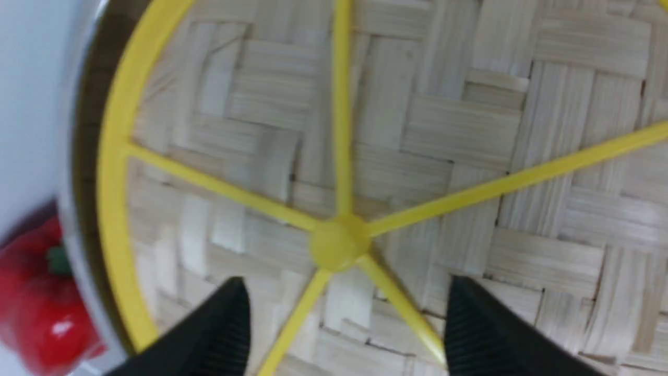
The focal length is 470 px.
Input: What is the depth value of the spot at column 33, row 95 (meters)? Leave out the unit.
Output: 0.203
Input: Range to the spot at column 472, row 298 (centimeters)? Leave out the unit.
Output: 10.1
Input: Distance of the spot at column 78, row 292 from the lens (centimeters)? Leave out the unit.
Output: 21.9
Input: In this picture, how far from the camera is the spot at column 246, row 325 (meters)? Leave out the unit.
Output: 0.111
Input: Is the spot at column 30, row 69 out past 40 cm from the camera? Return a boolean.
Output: False
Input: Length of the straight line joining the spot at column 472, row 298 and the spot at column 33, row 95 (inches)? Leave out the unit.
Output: 7.8
